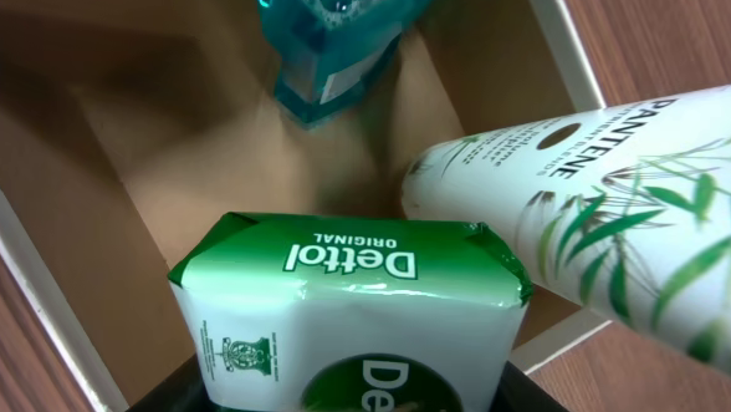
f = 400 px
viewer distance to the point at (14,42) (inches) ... 5.6
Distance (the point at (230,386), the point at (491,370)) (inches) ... 1.6
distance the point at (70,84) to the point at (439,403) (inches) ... 8.4
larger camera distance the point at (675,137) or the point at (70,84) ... point at (70,84)
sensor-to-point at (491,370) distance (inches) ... 2.4
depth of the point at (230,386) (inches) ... 2.5
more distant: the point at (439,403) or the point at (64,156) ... point at (64,156)
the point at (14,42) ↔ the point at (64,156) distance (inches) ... 1.7
